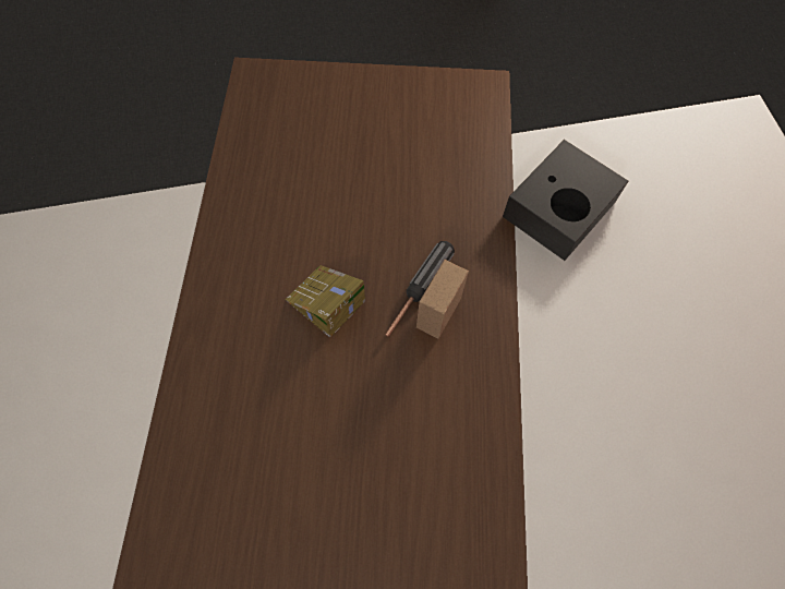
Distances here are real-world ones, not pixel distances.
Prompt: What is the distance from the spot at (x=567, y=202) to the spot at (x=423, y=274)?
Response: About 15.7cm.

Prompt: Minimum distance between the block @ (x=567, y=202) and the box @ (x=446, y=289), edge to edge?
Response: About 9.3cm.

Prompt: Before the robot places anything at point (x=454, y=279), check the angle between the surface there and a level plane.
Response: About 1 degree.

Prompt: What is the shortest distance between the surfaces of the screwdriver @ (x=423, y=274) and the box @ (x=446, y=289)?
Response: About 0.4cm.

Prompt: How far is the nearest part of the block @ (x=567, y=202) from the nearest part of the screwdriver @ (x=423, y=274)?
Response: About 6.2cm.

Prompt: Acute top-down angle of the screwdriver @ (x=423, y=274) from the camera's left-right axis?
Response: About 58 degrees.

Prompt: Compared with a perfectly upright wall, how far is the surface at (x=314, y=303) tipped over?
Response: About 53 degrees.

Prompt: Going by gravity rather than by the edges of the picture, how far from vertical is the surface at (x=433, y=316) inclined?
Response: About 0 degrees.

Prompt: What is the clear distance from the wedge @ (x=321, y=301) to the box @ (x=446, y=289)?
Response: About 5.1cm.

